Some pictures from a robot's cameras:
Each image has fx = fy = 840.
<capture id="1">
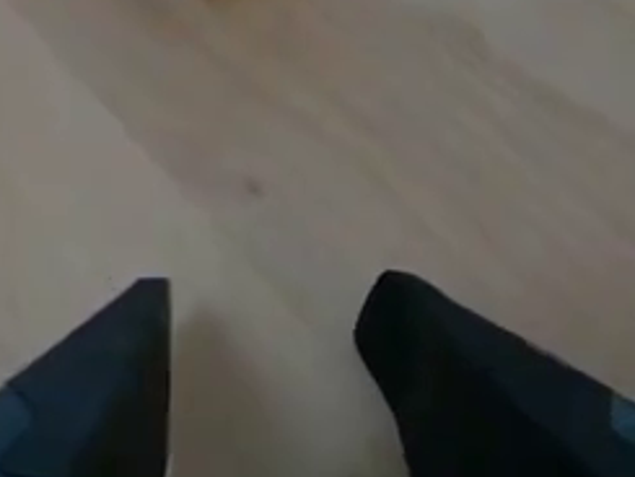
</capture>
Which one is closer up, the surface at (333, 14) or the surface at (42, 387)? the surface at (42, 387)
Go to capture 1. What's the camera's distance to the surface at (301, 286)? 117 millimeters
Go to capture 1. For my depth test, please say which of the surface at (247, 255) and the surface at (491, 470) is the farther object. the surface at (247, 255)
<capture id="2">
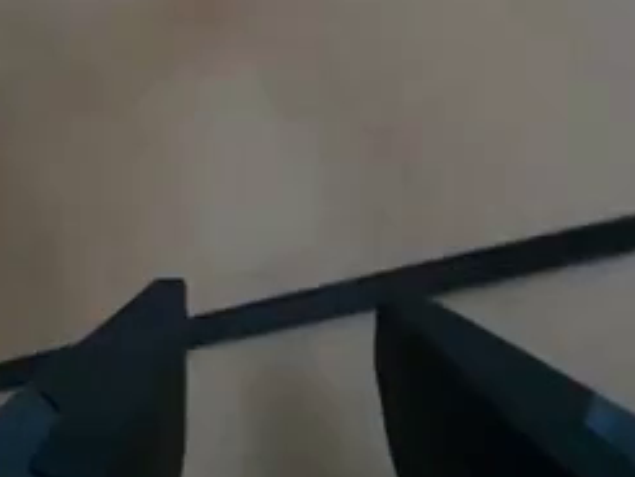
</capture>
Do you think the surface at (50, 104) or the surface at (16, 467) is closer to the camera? the surface at (16, 467)
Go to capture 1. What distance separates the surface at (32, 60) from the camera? 129 millimeters
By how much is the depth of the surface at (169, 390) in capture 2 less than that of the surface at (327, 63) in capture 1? 37 millimeters
